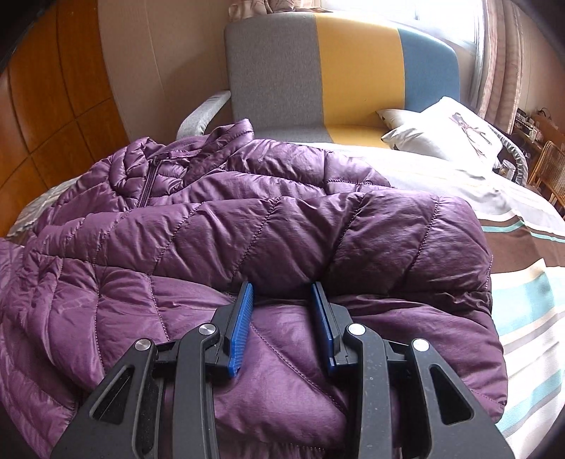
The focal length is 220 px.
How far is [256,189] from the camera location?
152mm

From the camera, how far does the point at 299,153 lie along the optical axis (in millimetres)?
179

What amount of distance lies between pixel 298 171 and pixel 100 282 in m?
0.167

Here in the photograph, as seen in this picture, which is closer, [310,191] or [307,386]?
[307,386]

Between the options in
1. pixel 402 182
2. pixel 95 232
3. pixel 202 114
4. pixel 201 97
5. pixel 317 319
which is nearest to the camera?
pixel 317 319

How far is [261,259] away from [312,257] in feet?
0.091

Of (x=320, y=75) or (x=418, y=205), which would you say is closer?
(x=418, y=205)

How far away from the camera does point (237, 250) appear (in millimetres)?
121

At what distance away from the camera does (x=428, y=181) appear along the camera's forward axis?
0.645 ft

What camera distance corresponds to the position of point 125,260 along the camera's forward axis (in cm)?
11.2

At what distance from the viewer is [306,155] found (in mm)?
177

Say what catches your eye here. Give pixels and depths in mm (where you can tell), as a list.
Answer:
- purple quilted puffer jacket (211, 226): 126 mm
- wicker chair (550, 167)
- white cushion (449, 130): 423 mm
- striped bedsheet (522, 253)

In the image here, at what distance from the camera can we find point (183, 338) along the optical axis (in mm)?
69

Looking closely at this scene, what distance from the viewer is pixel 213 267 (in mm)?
118

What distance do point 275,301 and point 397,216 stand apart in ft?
0.280

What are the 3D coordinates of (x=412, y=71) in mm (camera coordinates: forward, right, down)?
(608, 560, -707)

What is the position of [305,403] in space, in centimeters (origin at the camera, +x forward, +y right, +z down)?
(6.1, 0.8, 6.0)

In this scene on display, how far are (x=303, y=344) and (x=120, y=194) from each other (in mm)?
204
